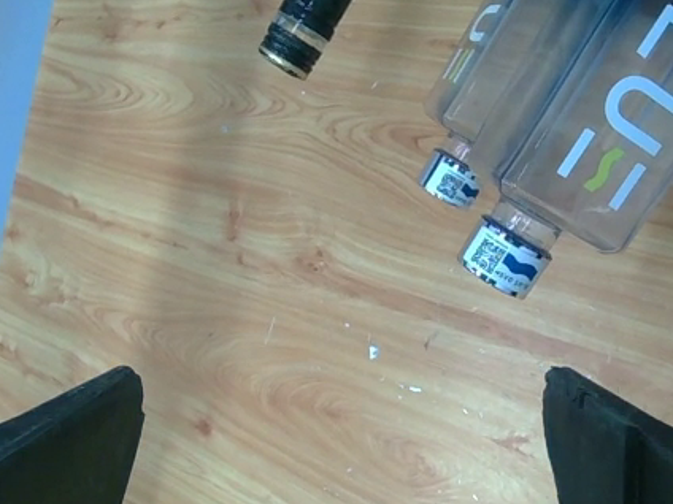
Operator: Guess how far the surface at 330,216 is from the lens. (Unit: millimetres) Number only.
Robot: 509
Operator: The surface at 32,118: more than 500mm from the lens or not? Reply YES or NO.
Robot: YES
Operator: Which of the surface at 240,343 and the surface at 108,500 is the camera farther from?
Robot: surface at 240,343
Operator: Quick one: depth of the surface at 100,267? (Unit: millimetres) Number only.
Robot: 652
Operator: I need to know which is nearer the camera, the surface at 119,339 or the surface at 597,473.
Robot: surface at 597,473
